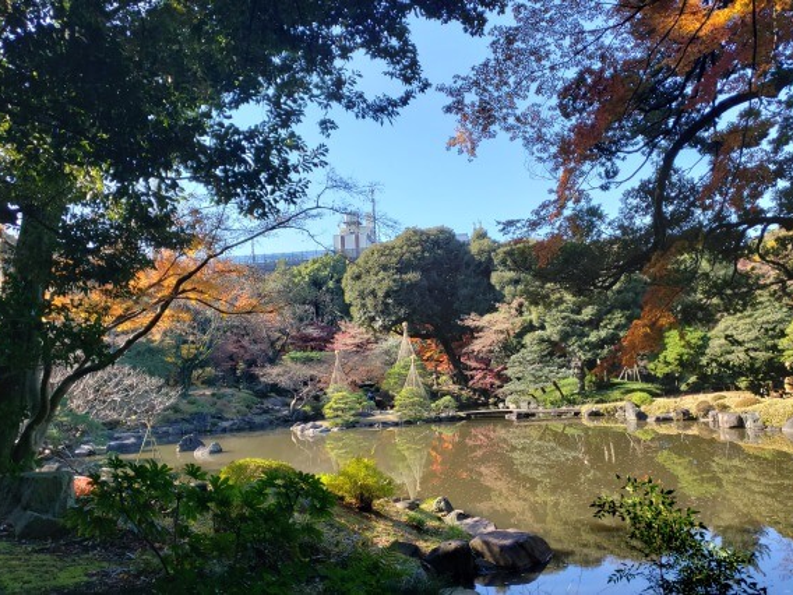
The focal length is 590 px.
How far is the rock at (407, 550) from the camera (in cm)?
479.3
